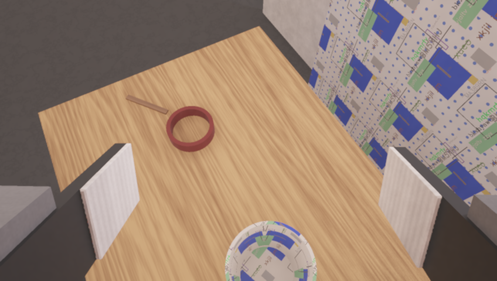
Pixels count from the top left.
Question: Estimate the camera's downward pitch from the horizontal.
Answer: about 61°

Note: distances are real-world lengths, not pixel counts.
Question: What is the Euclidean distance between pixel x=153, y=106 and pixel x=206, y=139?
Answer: about 148 mm

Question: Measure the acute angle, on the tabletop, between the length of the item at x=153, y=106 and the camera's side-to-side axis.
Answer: about 24°

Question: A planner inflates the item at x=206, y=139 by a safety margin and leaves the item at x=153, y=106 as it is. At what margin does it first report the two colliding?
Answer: about 24 mm

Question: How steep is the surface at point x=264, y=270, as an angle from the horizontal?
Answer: about 0°

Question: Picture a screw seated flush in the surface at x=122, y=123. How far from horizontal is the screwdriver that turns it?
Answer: about 90°

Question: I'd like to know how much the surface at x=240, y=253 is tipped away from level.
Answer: about 80°

